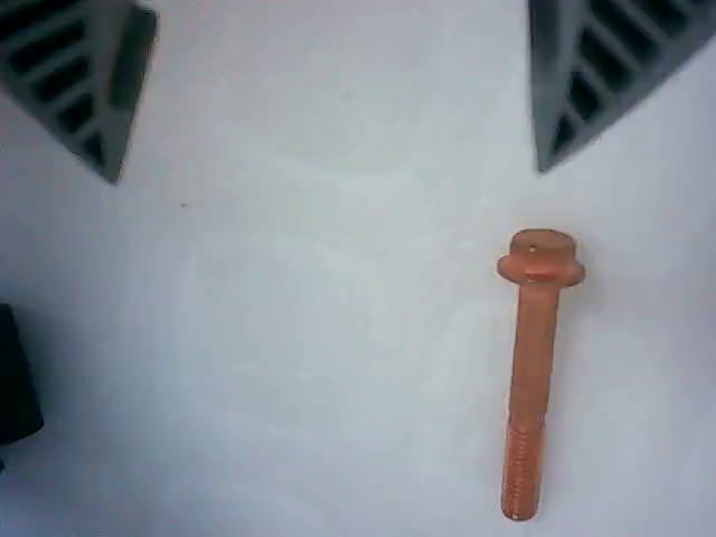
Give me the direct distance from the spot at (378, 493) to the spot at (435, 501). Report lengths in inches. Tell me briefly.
From the spot at (378, 493) to the spot at (435, 501) it is 1.0 in.

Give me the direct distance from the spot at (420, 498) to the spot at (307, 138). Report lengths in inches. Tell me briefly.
From the spot at (420, 498) to the spot at (307, 138) it is 6.5 in.

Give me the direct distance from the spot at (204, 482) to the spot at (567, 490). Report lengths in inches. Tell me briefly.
From the spot at (204, 482) to the spot at (567, 490) it is 6.2 in.

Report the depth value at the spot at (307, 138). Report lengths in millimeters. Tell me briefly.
In this image, the depth of the spot at (307, 138) is roughly 224 mm.

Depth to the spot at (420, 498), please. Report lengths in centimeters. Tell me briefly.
The estimated depth of the spot at (420, 498) from the camera is 21.9 cm.

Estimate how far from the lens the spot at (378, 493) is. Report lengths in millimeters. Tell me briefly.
The spot at (378, 493) appears at a camera distance of 220 mm.

